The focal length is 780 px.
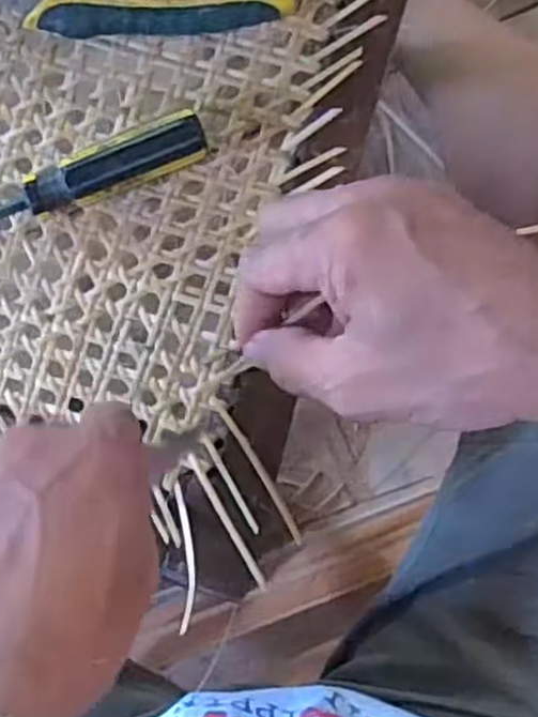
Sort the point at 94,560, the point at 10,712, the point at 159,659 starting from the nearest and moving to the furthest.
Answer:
the point at 10,712, the point at 94,560, the point at 159,659

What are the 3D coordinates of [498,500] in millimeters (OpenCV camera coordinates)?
(124, 78, 453)

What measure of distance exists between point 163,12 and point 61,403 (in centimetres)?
18.6

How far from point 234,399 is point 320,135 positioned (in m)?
0.130

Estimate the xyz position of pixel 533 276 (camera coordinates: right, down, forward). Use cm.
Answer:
(8.2, -2.6, 26.2)

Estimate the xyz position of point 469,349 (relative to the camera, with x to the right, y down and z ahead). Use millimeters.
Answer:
(62, -3, 260)

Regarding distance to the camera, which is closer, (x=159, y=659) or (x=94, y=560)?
(x=94, y=560)

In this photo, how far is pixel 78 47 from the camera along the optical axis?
1.192ft

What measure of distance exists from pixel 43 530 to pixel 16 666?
0.136 ft

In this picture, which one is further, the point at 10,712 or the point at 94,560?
the point at 94,560

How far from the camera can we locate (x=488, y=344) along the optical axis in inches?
10.13

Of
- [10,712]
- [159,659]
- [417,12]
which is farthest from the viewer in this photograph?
[417,12]

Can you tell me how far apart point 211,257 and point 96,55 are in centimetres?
11.1

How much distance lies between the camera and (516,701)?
1.356 ft

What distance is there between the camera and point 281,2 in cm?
35.4

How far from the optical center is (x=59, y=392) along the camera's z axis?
14.38 inches

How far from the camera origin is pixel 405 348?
10.44 inches

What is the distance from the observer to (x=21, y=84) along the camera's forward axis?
0.360 metres

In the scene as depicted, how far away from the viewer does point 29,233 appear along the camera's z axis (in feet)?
1.190

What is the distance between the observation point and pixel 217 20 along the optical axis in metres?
0.353

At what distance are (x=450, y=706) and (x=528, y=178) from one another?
1.067ft

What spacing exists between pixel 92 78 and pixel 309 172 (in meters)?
0.112
